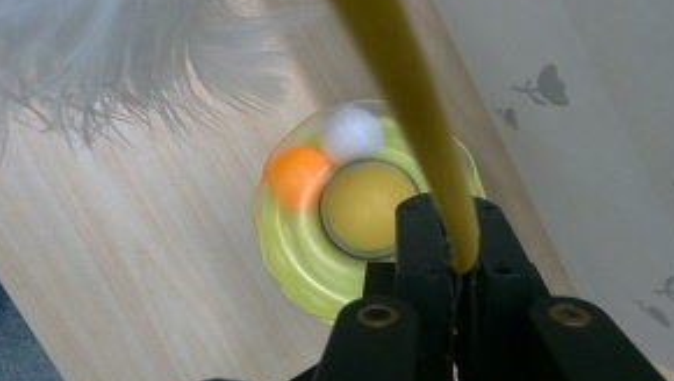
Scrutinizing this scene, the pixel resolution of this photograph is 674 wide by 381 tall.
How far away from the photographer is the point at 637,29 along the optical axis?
0.469ft

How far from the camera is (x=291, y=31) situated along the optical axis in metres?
0.280

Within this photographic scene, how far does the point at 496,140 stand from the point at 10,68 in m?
0.254

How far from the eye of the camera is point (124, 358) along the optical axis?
27.3 cm

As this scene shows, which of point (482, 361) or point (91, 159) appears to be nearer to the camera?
point (482, 361)

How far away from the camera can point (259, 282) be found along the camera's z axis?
276 millimetres

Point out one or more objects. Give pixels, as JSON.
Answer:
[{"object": "stem", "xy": [396, 54]}]

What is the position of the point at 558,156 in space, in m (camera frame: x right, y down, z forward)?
(0.103, -0.016, 0.225)

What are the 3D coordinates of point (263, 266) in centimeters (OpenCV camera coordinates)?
(-3.8, 4.1, 27.7)

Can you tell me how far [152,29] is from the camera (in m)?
0.271

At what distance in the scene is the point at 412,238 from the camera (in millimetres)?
92

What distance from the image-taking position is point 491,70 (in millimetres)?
248

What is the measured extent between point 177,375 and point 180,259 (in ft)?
0.201

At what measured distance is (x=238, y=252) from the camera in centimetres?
27.6

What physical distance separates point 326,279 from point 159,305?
138 mm

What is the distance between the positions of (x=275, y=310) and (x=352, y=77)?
0.437ft

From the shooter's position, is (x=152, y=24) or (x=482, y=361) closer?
(x=482, y=361)
